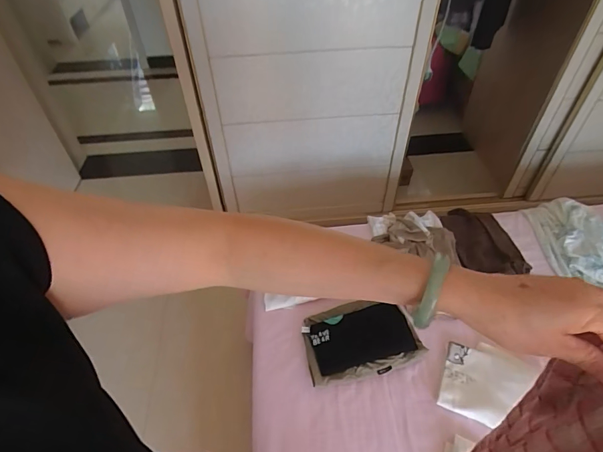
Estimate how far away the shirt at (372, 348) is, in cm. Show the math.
Edge pixels: (306, 352), (414, 328)
Physical size: about 28.1 cm
Size in the image = sqrt((414 - 306)^2 + (352 - 328)^2) = 111 px
Focal length: about 380 px
Depth = focal length * physical size / size in the image = 380 * 28.1 / 111 = 96.2 cm
